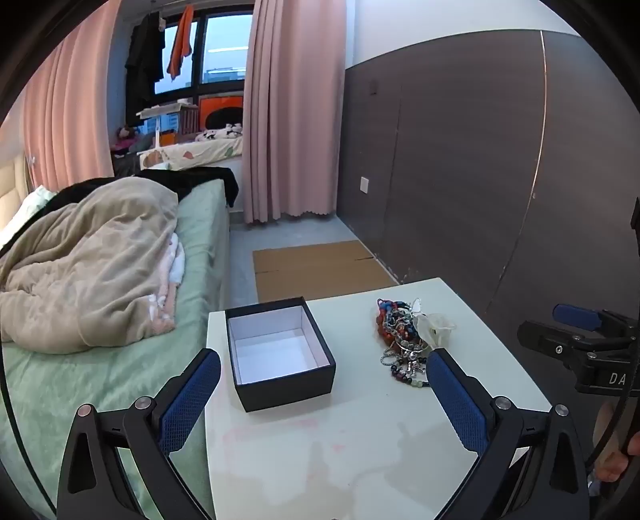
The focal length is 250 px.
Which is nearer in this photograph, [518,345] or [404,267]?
[518,345]

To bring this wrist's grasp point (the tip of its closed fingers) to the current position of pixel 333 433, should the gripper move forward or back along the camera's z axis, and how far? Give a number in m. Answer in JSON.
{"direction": "forward", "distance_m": 0.094}

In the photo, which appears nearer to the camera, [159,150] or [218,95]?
[159,150]

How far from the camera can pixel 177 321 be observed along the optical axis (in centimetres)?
34.7

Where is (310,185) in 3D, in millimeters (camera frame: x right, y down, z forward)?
(-83, -655, 1662)

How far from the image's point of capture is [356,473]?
185 mm

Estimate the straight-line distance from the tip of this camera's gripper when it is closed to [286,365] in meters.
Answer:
0.187

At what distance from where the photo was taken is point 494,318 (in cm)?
65.9

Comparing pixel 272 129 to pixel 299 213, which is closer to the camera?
pixel 272 129

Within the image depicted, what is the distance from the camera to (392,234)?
120.8 cm

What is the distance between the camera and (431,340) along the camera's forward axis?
0.287 meters

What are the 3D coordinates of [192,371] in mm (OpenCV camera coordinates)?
(-51, 37, 82)

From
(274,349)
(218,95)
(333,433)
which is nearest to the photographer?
(333,433)

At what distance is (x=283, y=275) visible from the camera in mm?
1239

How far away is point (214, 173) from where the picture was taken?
44.28 inches

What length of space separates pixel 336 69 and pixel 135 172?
1.516 m

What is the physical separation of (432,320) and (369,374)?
0.356 ft

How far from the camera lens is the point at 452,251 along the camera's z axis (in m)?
0.829

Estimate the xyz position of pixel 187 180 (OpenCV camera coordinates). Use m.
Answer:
(-0.639, -0.464, 0.980)

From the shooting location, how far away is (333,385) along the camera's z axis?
27.7cm

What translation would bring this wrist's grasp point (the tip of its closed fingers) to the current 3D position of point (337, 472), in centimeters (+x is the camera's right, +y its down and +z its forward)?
(1.6, 15.7, 5.6)

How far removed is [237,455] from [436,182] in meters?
1.009

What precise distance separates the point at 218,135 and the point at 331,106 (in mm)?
783

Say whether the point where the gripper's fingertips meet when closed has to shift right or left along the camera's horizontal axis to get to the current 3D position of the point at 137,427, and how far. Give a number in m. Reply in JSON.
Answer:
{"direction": "left", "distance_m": 0.055}

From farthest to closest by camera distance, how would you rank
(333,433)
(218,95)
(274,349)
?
1. (218,95)
2. (274,349)
3. (333,433)

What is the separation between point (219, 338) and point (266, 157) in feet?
4.702

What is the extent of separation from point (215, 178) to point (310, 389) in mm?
1227
